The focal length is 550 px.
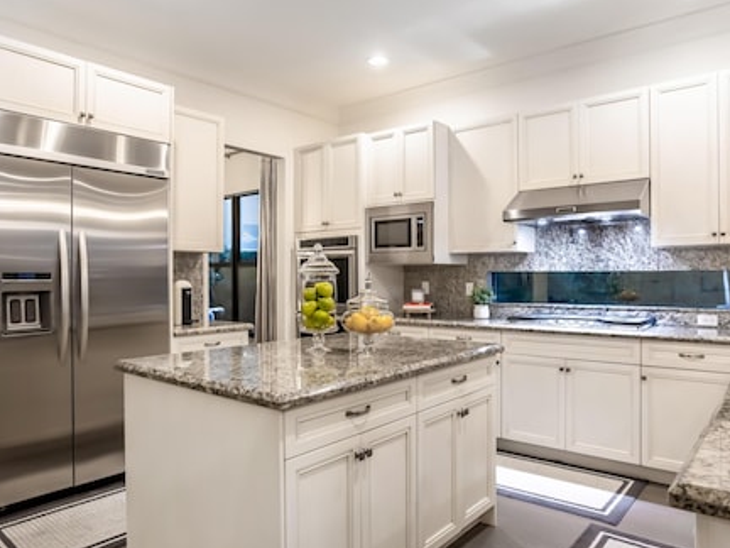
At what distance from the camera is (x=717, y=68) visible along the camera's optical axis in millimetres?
3472

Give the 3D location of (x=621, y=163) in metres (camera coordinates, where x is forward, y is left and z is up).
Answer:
(3.60, -1.71, 0.74)

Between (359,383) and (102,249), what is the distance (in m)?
2.15

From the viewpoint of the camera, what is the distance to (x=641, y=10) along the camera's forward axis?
347cm

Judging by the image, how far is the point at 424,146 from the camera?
14.3ft

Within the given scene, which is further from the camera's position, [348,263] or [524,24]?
[348,263]

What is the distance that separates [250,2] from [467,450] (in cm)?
286

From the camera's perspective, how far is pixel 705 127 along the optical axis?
3282 mm

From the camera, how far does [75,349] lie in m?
3.16

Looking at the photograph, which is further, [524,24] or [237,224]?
[237,224]

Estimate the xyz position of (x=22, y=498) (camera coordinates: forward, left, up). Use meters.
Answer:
(2.98, 1.82, -1.19)

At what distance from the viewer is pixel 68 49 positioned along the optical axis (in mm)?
3702

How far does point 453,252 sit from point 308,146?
172 cm

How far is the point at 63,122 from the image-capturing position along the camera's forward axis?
3138mm

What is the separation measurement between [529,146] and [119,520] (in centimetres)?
352

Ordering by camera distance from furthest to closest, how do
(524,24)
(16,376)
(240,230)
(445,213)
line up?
(240,230)
(445,213)
(524,24)
(16,376)

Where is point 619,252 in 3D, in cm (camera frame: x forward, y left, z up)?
(392, -185, 15)

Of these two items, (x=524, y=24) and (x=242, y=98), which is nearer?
(x=524, y=24)

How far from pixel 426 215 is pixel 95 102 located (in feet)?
7.90

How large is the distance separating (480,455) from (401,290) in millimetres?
2586

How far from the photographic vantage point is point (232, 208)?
590 cm

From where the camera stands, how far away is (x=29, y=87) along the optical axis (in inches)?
118

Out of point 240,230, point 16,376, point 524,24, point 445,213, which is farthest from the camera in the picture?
point 240,230
